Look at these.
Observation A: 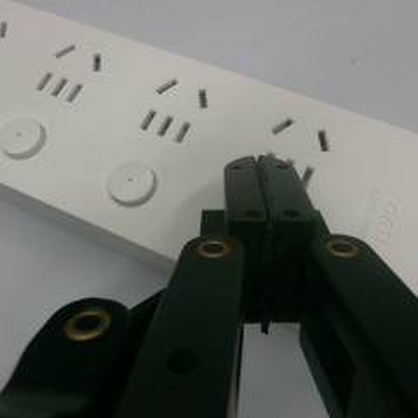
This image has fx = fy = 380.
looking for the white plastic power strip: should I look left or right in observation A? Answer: left
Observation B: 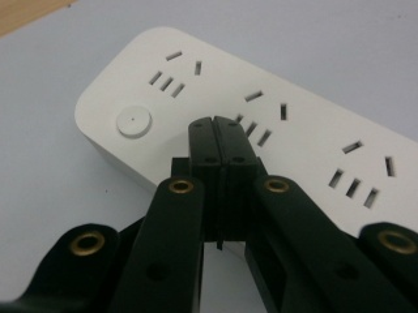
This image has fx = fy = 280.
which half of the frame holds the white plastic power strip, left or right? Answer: right
